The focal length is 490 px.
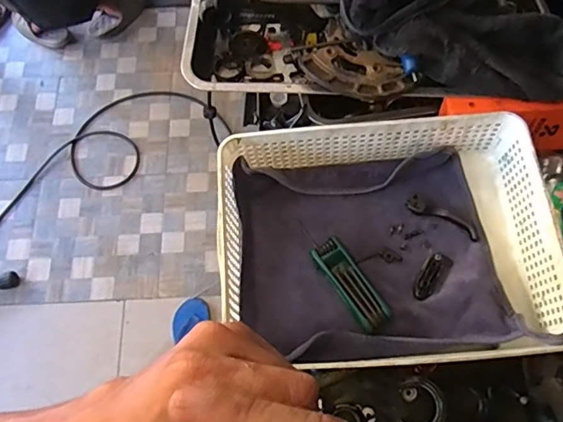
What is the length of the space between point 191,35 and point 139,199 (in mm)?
1031

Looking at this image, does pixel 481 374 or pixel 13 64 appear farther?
pixel 13 64

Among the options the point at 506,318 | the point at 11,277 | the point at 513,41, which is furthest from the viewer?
the point at 11,277

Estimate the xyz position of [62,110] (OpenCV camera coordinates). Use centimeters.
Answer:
(-73.7, -34.1, 165.8)

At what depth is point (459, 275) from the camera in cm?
52.4

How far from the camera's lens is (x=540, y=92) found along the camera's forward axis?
530 mm

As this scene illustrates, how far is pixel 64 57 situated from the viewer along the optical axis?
173.7 cm

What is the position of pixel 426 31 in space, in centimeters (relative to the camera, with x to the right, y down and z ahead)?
(15.7, -19.4, 51.6)

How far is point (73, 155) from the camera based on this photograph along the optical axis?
5.246 ft

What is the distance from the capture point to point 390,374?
20.77 inches

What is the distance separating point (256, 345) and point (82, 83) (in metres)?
1.687

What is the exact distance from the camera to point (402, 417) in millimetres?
507

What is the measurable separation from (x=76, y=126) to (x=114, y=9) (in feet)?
1.430

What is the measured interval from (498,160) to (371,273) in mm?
201

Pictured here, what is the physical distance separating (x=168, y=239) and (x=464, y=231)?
3.643ft

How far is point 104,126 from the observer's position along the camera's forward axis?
1.642 metres

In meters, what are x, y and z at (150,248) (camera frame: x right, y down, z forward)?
(-0.397, 0.113, 1.493)

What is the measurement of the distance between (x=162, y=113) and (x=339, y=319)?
1276 mm

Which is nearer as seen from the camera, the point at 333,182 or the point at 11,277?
the point at 333,182

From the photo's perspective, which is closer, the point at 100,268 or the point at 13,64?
the point at 100,268

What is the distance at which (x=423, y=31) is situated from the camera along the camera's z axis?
518 mm

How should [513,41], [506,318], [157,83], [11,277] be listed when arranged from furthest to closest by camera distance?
[157,83], [11,277], [513,41], [506,318]

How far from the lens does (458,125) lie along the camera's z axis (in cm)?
52.4
